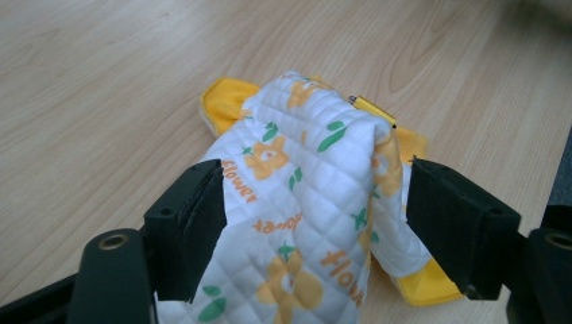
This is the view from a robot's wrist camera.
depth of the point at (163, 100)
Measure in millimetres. About 230 millimetres.
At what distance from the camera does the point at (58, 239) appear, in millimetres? Depth: 183 millimetres.
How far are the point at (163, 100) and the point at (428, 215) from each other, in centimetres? Just about 21.0 centimetres.
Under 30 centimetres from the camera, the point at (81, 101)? Yes.
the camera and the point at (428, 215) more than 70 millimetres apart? Yes.
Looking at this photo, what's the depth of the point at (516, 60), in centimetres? It's 26.1 centimetres away.
